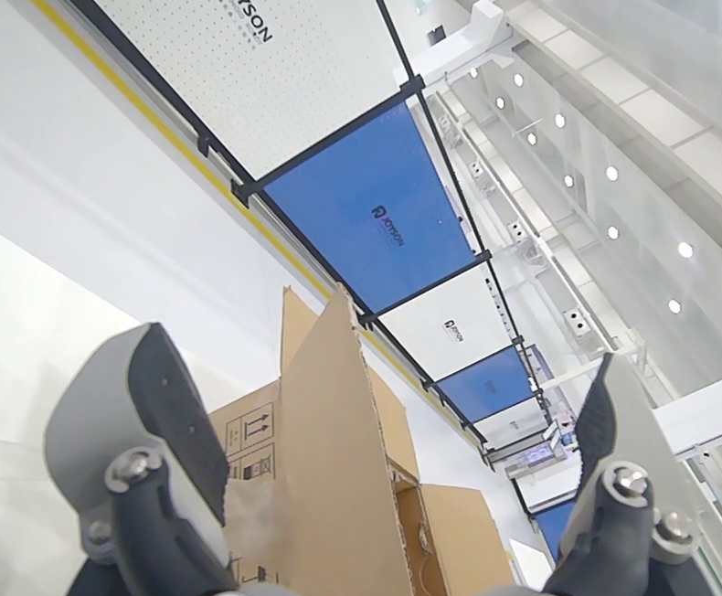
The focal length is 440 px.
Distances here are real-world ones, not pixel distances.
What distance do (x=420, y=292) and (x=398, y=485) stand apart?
2916 mm

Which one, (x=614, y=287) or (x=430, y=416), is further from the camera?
(x=614, y=287)

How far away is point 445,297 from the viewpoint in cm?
352.1

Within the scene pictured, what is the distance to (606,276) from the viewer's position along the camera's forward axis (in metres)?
8.488

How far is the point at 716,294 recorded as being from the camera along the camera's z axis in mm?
6871

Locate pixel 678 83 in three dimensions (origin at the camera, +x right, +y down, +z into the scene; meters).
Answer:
(5.017, -3.428, 6.704)

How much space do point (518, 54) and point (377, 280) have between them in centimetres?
808.1

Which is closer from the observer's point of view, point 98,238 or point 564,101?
point 98,238

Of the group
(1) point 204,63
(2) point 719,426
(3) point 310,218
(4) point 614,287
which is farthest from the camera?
(4) point 614,287

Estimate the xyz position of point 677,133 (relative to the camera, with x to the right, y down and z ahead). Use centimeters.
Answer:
(498.8, -261.6, 667.6)

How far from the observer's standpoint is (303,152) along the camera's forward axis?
8.035ft

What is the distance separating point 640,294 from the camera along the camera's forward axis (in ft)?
26.941

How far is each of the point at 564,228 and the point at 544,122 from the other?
219.9cm

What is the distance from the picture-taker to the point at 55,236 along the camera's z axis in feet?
4.028

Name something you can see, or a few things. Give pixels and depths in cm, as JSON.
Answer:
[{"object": "box", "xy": [332, 439], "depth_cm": 24.7}]

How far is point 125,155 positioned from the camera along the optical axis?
1.724m

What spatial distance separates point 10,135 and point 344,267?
2054mm

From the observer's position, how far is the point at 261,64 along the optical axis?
6.908 feet
